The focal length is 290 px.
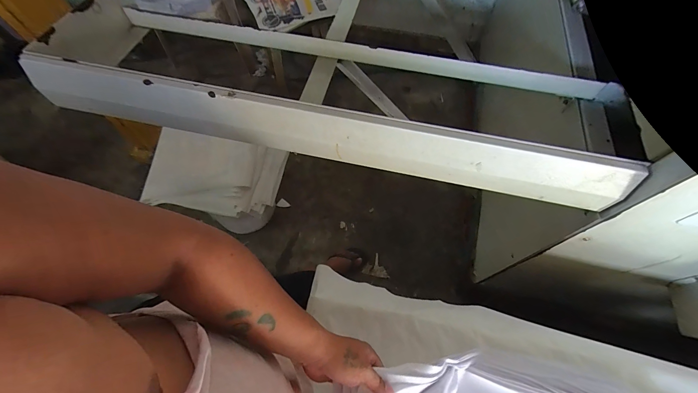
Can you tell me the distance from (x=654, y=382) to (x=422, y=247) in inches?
29.89

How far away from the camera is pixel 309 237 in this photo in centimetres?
125.7

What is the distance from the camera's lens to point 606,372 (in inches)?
18.86

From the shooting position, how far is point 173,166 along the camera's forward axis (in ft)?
2.837

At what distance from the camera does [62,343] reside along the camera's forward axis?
0.144 metres

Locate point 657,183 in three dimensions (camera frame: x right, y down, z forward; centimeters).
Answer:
(45.4, -1.9, 43.2)

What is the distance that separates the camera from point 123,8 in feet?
2.182

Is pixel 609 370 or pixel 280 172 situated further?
pixel 280 172

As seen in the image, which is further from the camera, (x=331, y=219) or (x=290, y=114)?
(x=331, y=219)

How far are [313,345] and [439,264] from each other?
2.918ft

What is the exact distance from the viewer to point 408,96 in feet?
5.642

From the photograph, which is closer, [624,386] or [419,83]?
[624,386]

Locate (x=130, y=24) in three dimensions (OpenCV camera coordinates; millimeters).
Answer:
(-525, -413, 703)

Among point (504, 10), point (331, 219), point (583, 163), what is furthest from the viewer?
point (504, 10)

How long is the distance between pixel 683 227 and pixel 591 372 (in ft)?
0.917

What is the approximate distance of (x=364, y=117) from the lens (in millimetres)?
486

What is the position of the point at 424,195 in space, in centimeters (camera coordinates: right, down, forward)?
(33.5, -0.3, 129.3)

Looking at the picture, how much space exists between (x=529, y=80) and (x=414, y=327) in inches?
22.36

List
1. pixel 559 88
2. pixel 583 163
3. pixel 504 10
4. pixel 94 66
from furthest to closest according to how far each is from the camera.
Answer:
1. pixel 504 10
2. pixel 559 88
3. pixel 94 66
4. pixel 583 163

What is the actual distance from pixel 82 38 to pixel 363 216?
3.355ft

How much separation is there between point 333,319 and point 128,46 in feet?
2.520

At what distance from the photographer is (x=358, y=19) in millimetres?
1818

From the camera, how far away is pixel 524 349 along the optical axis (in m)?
0.499
